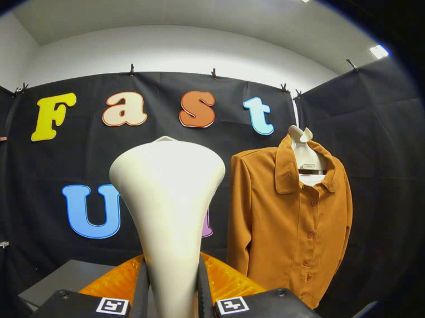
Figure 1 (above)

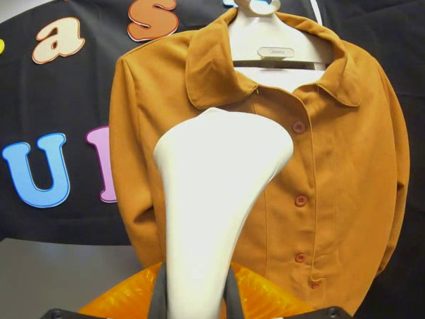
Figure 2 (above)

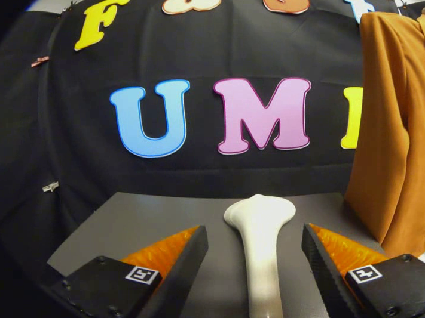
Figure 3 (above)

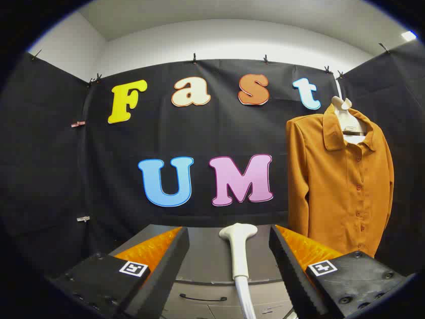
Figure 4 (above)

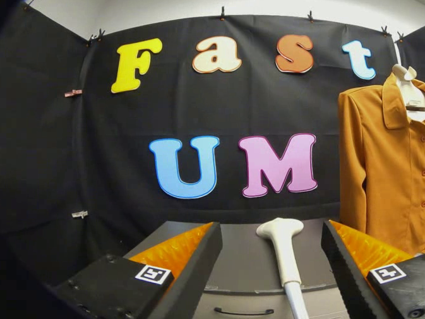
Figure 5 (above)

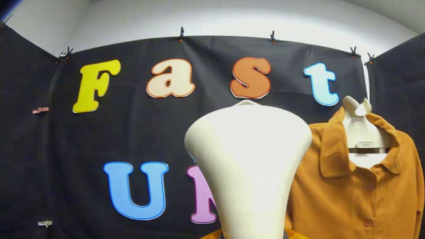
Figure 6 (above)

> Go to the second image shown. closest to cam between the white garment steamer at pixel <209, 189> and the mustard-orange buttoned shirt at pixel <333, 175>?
the white garment steamer
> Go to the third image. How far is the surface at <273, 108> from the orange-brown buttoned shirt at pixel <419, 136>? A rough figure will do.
56cm
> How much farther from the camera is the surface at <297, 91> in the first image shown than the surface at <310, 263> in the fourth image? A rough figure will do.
129cm
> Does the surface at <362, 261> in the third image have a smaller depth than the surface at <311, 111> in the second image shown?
yes
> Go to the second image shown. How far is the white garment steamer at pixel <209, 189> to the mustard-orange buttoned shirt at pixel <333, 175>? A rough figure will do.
20cm
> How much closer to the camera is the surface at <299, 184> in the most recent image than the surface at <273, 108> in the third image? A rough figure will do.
34cm
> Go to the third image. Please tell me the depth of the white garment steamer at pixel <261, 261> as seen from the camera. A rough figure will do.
18cm
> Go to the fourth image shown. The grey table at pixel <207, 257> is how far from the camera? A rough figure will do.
36cm
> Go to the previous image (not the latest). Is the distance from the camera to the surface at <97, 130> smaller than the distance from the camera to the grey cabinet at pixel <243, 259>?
no
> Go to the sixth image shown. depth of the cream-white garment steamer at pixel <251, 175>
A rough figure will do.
11cm
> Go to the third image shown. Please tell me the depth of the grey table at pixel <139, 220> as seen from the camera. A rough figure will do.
34cm
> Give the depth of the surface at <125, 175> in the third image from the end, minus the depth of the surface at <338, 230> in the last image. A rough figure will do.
63cm
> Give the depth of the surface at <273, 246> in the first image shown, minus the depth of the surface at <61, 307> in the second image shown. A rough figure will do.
12cm
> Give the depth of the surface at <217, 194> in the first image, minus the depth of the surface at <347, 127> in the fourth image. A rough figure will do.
55cm
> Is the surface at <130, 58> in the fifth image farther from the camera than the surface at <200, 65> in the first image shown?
no
